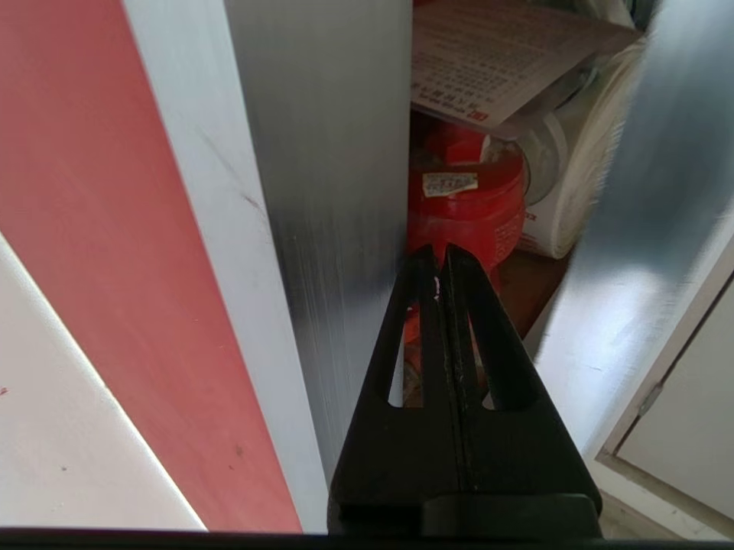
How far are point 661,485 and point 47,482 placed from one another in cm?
124.0

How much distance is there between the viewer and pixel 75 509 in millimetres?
304

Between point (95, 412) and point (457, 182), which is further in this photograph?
point (457, 182)

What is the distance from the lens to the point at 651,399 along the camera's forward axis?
3.205ft

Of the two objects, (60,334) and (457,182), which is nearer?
(60,334)

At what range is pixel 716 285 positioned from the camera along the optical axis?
2.520ft

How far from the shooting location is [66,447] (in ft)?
0.93

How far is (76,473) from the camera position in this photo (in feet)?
0.97

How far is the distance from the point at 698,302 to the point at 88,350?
0.86 meters

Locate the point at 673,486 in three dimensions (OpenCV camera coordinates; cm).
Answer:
(69.1, 47.7, 108.5)

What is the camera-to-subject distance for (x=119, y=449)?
1.038 ft

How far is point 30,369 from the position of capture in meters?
0.25

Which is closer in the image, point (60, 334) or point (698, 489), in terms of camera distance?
point (60, 334)

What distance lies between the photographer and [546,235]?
47.8cm

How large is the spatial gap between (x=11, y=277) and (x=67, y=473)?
0.13m

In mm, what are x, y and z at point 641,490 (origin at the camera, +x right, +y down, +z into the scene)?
(640, 505, 1132)

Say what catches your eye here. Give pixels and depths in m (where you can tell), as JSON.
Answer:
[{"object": "inspection card", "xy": [501, 60]}, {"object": "red valve", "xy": [467, 209], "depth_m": 0.335}, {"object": "white hose", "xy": [581, 182], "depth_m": 0.471}, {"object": "post", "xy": [325, 191]}]
